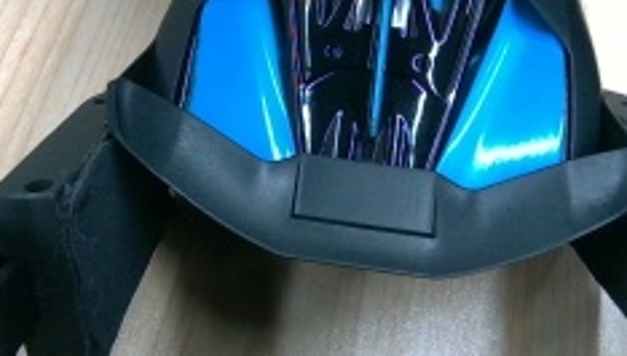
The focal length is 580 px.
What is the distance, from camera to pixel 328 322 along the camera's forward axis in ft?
0.324

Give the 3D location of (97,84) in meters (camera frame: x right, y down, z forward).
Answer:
(-0.043, -0.019, 0.114)

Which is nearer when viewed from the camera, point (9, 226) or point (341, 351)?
point (9, 226)

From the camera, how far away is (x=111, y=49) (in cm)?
11.7

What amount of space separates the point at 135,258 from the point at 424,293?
0.157 feet

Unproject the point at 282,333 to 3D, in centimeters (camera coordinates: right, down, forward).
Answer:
(-0.5, 2.6, 9.8)

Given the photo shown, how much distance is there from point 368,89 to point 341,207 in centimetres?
1.8

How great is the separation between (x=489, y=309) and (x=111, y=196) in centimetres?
6.4

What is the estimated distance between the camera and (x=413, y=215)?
71mm

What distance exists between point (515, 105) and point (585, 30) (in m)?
0.018

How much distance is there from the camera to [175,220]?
0.325 ft

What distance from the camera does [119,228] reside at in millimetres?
82

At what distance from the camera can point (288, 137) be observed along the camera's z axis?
0.079 meters

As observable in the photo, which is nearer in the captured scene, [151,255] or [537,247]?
[537,247]

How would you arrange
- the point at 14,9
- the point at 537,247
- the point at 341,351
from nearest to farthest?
the point at 537,247 → the point at 341,351 → the point at 14,9

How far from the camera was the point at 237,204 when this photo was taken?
7.3cm

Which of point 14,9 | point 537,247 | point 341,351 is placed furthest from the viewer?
point 14,9

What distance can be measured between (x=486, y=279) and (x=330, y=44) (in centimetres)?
5.0

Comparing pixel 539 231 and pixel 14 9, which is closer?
pixel 539 231

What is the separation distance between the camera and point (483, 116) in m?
0.078

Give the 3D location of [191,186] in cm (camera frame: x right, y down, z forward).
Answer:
(-1.5, 0.1, 7.4)

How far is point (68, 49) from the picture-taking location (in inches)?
4.61
